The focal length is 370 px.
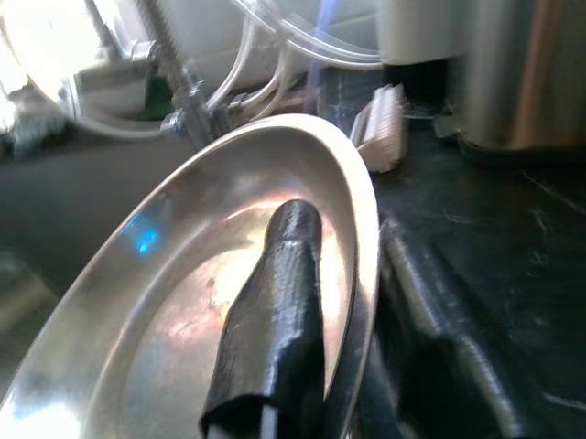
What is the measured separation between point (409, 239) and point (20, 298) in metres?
0.55

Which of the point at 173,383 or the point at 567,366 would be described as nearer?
the point at 567,366

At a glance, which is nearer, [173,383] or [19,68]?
[173,383]

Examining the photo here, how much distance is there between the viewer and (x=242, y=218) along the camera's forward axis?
0.19 meters

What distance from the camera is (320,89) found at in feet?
1.28

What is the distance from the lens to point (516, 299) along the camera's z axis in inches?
5.94

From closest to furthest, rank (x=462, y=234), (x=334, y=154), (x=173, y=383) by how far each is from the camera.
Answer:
1. (x=334, y=154)
2. (x=173, y=383)
3. (x=462, y=234)

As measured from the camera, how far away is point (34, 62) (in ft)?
1.34

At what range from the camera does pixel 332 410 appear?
6.3 centimetres

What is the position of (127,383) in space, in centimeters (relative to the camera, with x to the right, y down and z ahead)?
(-8.0, 8.1, 17.3)

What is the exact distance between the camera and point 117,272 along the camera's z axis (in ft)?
0.67

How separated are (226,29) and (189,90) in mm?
153

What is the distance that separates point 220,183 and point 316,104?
0.20 m

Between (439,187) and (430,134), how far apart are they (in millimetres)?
65

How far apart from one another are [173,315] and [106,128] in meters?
0.32

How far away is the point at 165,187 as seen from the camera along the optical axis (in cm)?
20.6

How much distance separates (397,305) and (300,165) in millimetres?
99

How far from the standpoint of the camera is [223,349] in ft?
0.20

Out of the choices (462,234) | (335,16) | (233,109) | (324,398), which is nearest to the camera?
(324,398)

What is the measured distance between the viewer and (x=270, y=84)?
0.975ft

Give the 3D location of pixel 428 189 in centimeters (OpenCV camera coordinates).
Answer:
(8.1, -1.5, 22.5)

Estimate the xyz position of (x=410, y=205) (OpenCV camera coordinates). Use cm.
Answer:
(6.8, -0.5, 21.7)

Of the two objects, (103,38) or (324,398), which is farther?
(103,38)
